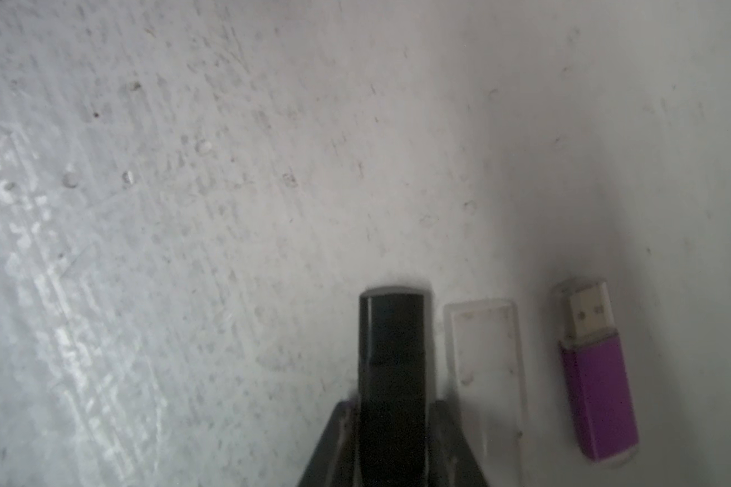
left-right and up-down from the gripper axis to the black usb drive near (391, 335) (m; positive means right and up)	(-0.001, 0.019)
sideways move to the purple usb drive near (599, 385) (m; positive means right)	0.059
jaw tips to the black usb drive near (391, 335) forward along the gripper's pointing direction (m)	0.009
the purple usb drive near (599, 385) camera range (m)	0.108
